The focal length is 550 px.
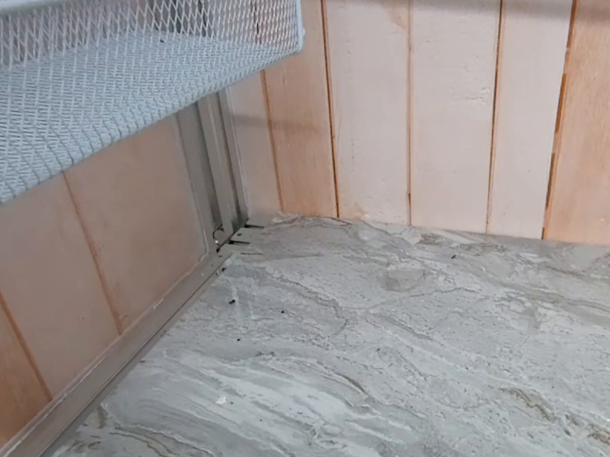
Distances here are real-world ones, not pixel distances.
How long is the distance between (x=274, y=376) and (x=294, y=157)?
8.87 inches

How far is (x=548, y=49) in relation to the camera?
398 millimetres

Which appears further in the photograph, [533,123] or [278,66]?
[278,66]

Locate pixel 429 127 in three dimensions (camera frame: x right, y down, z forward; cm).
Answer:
(10.1, -7.4, 44.9)

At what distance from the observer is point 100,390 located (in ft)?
1.08

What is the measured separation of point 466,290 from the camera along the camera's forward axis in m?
0.37

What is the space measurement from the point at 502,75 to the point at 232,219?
0.785 feet

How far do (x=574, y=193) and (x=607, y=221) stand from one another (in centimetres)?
3.6

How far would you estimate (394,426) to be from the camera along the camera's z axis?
0.883 ft

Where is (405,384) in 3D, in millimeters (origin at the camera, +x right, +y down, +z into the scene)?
(55, 80, 295)

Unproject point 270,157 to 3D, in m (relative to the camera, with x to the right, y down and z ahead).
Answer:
(-0.023, -0.052, 0.508)

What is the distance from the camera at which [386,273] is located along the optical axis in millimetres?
396

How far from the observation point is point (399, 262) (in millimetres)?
409

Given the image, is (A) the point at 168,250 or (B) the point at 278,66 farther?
(B) the point at 278,66

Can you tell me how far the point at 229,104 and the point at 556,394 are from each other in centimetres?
34.5

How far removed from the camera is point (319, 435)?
272 millimetres

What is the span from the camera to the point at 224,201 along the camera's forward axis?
0.50 m

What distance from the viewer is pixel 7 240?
331 mm

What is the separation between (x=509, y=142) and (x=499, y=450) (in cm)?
25.7

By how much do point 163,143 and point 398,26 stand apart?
0.19m
